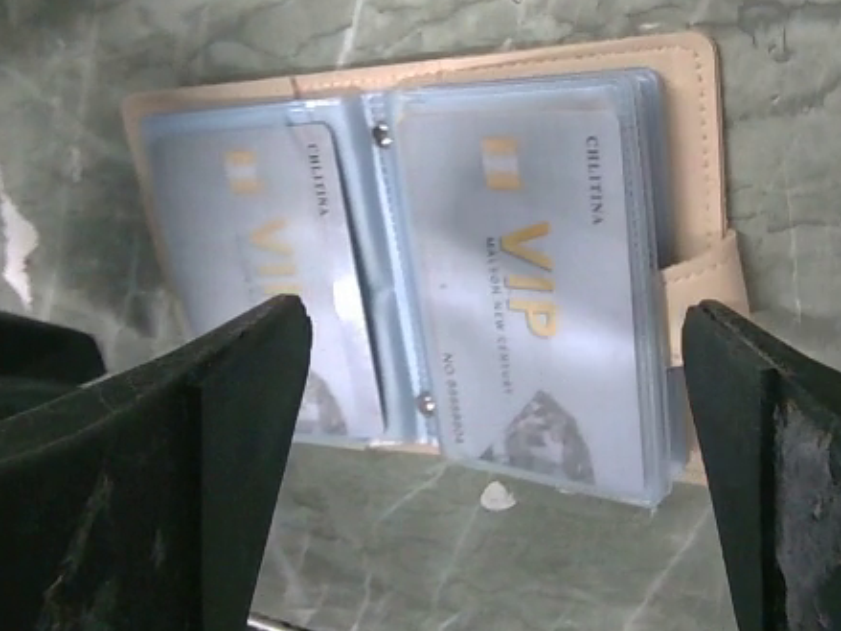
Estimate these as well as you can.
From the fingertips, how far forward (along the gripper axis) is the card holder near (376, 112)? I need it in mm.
About 54 mm.

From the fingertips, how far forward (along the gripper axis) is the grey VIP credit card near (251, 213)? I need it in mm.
About 46 mm.

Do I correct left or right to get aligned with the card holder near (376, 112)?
Left.

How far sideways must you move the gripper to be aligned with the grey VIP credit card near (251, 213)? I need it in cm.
Left by 6.9 cm.

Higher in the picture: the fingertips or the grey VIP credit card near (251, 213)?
The grey VIP credit card near (251, 213).

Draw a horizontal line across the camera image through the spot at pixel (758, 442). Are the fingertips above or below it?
Above.

